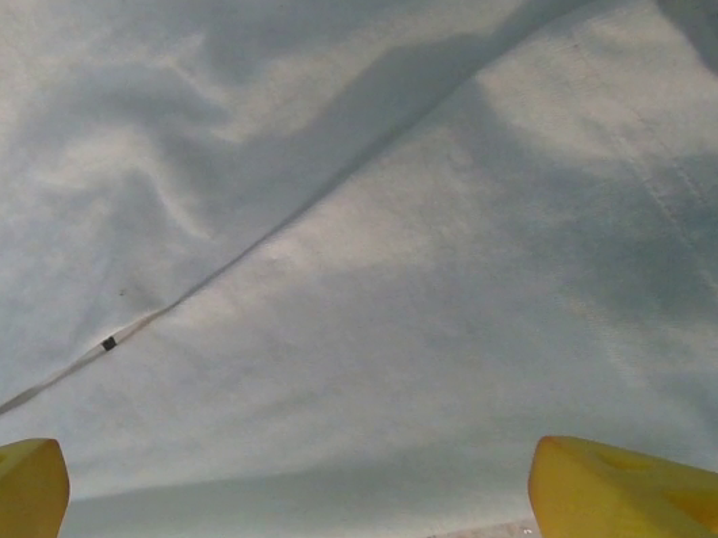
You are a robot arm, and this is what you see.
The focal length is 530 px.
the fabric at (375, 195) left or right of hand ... right
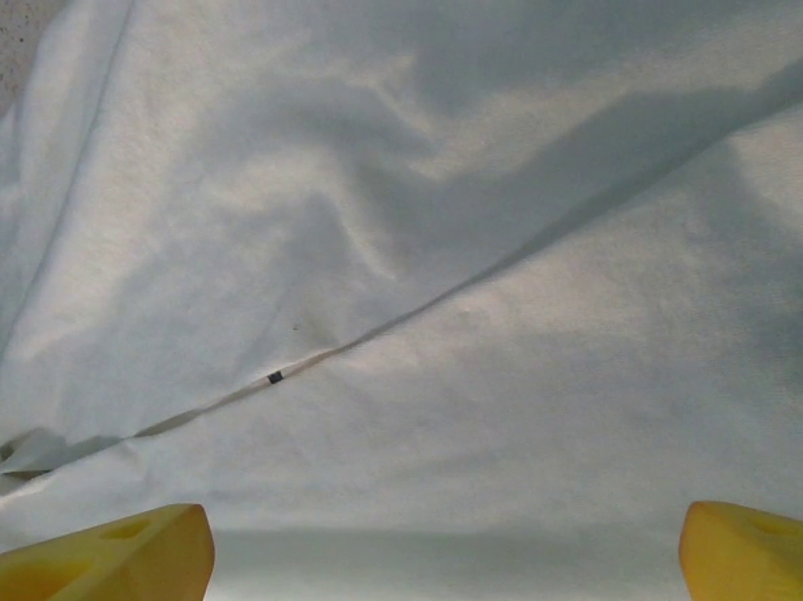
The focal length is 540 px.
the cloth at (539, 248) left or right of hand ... right
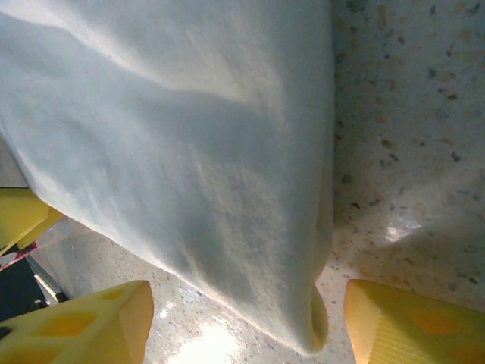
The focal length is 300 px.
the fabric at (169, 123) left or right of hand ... left
